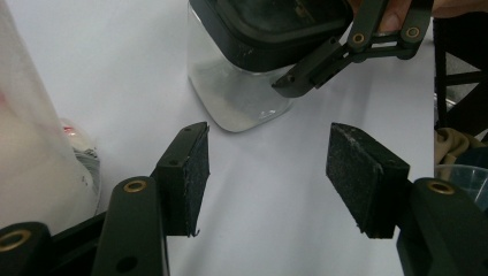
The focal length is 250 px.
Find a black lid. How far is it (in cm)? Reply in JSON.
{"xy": [265, 31], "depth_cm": 11.8}
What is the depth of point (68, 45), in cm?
18.8
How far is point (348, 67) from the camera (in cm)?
24.1
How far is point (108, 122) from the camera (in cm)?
16.8
